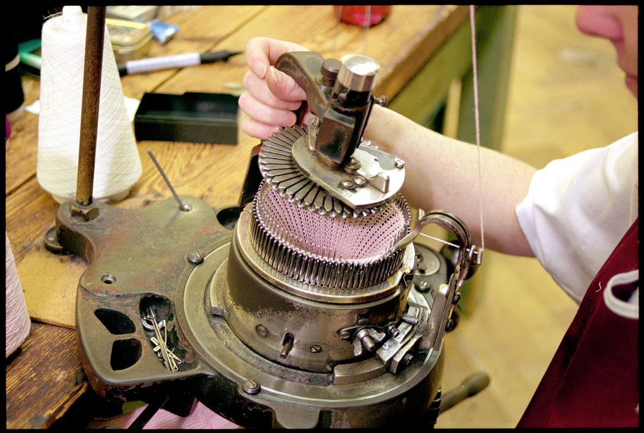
lens-to-white yarn cone at (69,116) distance:
895 mm
3D distance between the black pen at (174,61) and the white yarn cone at (69,116):
276 mm
object length the black pen at (174,61):
141 mm
the black pen at (174,61)/the white t-shirt sleeve closer to camera:
The white t-shirt sleeve
